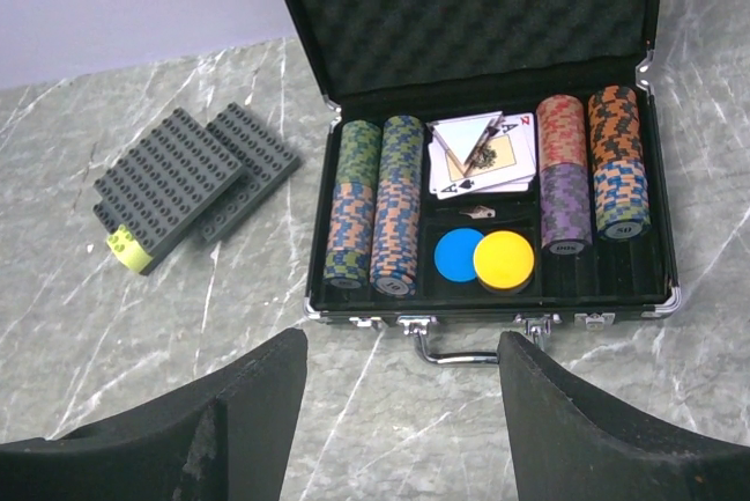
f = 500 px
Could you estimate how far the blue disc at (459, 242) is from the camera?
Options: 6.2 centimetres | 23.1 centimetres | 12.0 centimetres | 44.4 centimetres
44.4 centimetres

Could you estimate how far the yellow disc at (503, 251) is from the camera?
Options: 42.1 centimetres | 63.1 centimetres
42.1 centimetres

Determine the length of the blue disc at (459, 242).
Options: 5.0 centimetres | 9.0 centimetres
5.0 centimetres

